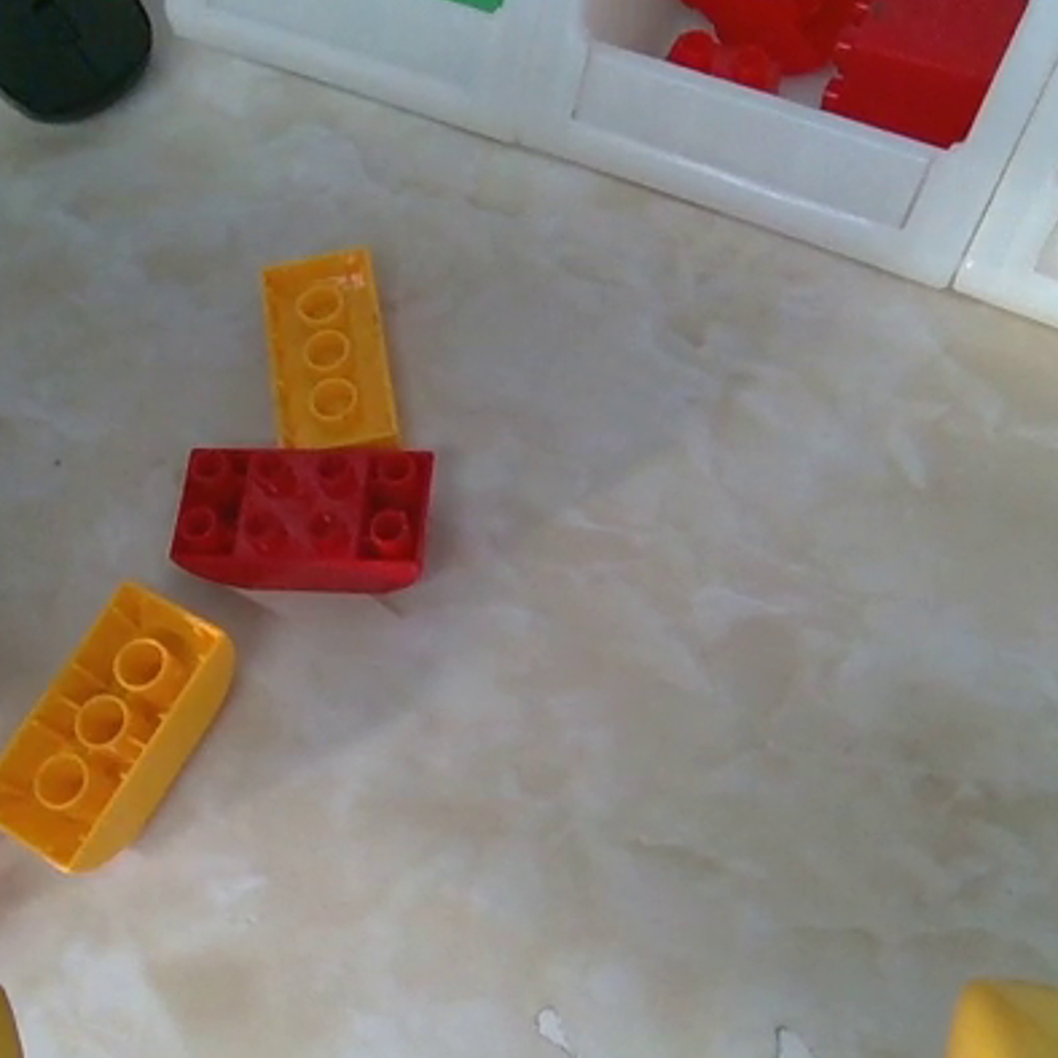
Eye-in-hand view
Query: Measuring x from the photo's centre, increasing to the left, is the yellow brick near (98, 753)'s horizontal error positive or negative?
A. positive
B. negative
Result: A
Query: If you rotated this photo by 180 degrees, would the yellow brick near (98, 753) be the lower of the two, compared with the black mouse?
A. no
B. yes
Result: A
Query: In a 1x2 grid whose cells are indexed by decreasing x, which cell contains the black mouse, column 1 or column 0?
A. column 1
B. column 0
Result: A
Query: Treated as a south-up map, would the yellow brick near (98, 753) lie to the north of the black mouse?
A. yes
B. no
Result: A
